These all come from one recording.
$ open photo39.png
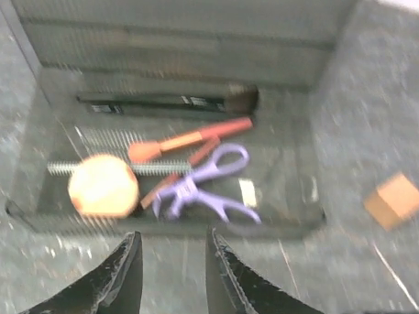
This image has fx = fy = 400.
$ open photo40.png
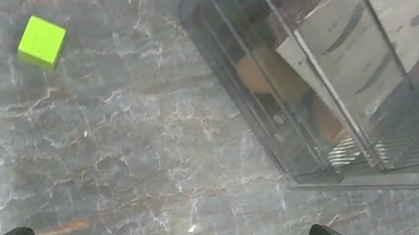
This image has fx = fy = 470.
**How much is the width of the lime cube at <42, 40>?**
26 mm

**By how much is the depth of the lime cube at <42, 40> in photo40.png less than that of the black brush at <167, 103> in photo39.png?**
71 mm

